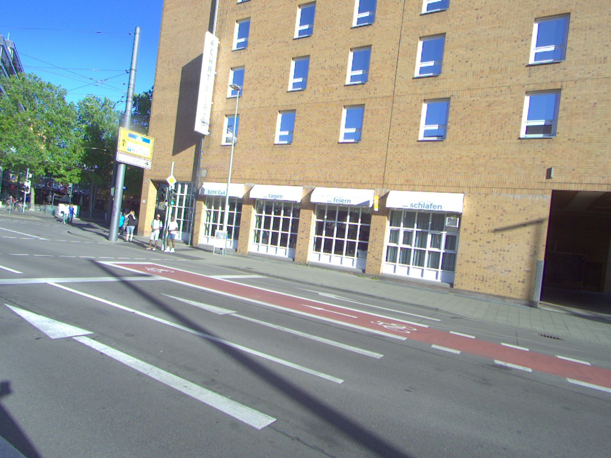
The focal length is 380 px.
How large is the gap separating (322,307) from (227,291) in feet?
8.21

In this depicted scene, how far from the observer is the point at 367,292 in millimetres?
12849

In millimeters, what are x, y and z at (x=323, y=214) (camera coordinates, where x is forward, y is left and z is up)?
(21762, -1031, 809)

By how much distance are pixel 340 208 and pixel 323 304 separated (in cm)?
989

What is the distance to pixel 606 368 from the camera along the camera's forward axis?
7.04m

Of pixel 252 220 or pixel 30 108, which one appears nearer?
pixel 252 220

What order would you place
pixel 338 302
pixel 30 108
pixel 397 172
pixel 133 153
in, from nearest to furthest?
pixel 338 302 → pixel 397 172 → pixel 133 153 → pixel 30 108

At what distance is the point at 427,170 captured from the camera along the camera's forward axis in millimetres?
16675

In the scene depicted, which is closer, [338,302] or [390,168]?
[338,302]

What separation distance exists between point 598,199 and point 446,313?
31.0ft

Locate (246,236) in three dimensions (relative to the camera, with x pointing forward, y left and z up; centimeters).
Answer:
(2120, 338, -40)

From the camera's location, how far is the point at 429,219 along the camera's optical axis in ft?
55.0

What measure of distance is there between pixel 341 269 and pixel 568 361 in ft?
37.9

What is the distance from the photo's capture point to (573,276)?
82.2ft

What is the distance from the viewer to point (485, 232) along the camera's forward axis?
15.3 metres

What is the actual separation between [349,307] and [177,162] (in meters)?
18.5

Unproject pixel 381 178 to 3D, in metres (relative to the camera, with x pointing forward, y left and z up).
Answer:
(17.61, -3.50, 2.24)

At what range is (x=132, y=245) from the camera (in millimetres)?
19886

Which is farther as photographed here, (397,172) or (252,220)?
(252,220)

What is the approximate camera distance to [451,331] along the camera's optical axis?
8.54m

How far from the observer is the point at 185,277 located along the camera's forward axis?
11.2 meters

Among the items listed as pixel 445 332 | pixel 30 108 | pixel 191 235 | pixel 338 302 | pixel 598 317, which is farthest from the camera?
pixel 30 108

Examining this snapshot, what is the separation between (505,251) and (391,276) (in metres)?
4.60
